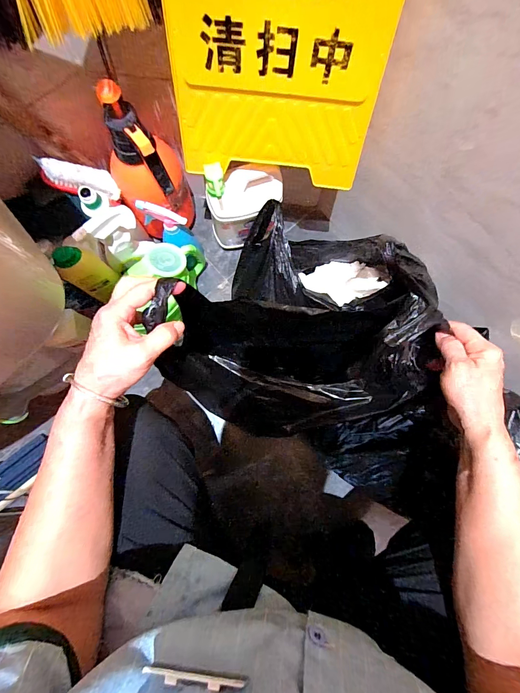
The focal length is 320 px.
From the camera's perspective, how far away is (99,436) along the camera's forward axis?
0.304 meters

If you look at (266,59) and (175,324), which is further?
(266,59)

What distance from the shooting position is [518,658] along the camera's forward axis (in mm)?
271

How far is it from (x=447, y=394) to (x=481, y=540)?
0.478ft

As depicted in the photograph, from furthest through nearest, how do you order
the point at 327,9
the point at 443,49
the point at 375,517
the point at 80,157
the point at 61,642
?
the point at 375,517, the point at 80,157, the point at 443,49, the point at 327,9, the point at 61,642

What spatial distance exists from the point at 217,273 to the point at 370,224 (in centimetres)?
35.9

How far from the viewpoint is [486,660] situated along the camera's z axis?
0.288 meters

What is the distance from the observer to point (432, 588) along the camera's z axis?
0.364m

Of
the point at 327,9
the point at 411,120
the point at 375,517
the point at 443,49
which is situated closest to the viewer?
the point at 327,9

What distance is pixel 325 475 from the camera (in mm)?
702

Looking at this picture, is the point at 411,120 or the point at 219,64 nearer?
the point at 219,64

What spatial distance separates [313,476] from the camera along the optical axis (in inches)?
27.52

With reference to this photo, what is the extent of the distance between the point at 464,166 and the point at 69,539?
653mm

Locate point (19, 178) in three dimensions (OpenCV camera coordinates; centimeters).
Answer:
(-43.7, -30.6, 57.7)

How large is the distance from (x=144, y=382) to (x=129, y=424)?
0.327m

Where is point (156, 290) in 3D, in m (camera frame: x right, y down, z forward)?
(-0.106, -0.057, 0.324)

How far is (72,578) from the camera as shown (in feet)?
0.945

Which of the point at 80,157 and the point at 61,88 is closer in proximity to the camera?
the point at 61,88

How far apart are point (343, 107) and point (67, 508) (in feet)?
1.890

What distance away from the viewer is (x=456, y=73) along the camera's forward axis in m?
0.386

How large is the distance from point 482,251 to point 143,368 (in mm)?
549

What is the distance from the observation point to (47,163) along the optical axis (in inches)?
21.18

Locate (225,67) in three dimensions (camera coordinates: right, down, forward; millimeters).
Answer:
(-43, -349, 396)
